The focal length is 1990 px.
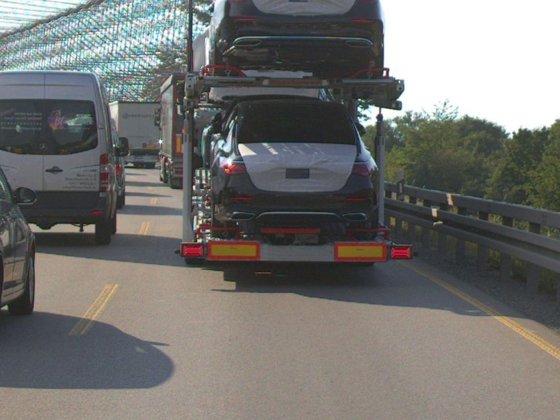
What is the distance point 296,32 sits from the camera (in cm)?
2095

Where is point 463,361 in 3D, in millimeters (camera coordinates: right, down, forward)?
(1329, 1090, 14414)

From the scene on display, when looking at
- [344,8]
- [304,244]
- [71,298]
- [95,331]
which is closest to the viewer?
[95,331]

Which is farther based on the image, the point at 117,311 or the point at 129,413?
the point at 117,311

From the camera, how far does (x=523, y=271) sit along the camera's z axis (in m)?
24.2

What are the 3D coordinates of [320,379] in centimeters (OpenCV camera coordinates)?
(27, 111, 1319)

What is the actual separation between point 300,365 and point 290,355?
53 cm

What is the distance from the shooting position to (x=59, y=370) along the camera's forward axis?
44.1 ft

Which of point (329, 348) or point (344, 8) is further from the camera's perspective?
point (344, 8)

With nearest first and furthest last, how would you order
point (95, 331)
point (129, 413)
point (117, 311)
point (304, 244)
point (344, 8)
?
point (129, 413) < point (95, 331) < point (117, 311) < point (344, 8) < point (304, 244)

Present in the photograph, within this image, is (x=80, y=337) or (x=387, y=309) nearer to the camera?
(x=80, y=337)

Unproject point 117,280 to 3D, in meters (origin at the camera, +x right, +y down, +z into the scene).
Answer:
(-1.84, 0.79, 22.51)

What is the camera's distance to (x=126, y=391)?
12.4 metres

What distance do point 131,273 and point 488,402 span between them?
11814 mm

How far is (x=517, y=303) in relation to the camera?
65.5 feet

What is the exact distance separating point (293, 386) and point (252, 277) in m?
10.0

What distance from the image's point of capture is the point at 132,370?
13.6 metres

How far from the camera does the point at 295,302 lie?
1946 cm

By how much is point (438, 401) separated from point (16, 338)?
466cm

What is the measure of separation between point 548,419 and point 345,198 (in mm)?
9708

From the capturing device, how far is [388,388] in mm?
12763

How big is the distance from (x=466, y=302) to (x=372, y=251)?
6.40ft

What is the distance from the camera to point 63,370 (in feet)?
44.5
